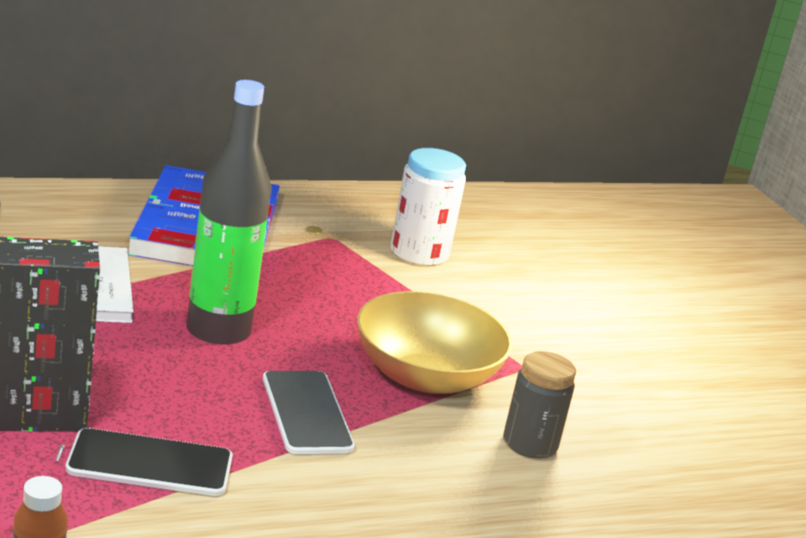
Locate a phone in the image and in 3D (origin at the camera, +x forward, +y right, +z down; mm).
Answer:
(307,413), at (1491, -101, 153)

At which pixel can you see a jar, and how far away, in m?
(540, 404), 1.468 m

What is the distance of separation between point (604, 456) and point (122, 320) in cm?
56.5

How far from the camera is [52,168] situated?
2.016 m

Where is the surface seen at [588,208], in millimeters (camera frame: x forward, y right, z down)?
(2142, 284, -93)

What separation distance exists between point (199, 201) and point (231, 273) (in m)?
0.332

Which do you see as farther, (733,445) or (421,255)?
(421,255)

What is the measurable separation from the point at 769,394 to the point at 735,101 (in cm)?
80.7

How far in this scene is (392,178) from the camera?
7.294 ft

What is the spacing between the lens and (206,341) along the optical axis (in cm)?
160.1

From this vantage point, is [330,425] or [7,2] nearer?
[330,425]

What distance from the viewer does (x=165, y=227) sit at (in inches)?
70.21

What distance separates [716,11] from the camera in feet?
7.493

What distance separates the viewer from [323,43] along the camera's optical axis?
81.47 inches

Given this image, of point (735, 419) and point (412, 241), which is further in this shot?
point (412, 241)

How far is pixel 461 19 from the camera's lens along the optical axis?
2.130m

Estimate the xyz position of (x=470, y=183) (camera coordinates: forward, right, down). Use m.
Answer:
(2.148, 0.104, -0.131)

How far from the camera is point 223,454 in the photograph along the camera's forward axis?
1.399m

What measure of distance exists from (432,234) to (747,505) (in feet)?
1.848
